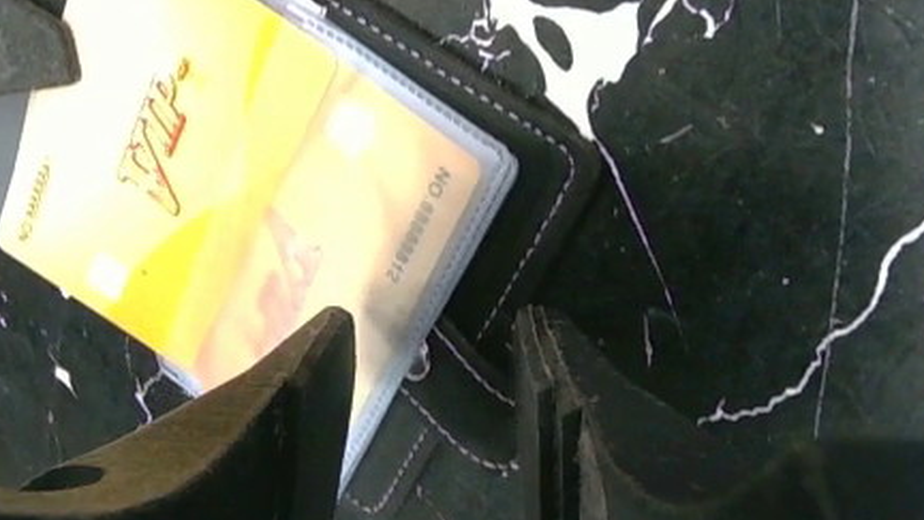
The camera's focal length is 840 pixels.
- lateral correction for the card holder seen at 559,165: 2.2 centimeters to the right
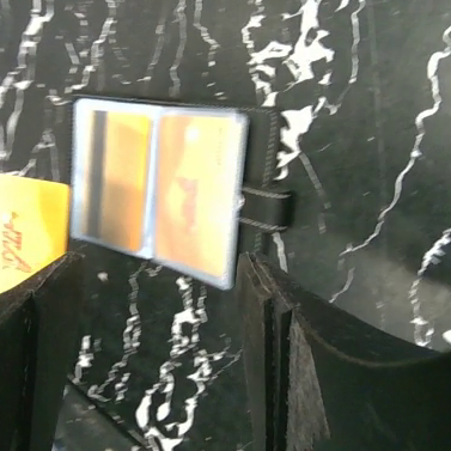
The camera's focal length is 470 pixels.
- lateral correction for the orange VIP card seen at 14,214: 7.5 centimeters to the left
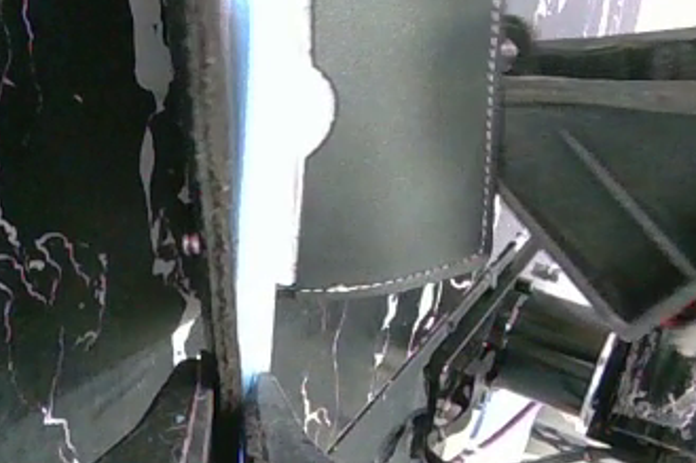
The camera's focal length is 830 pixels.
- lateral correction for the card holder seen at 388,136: 3.6 centimeters to the right
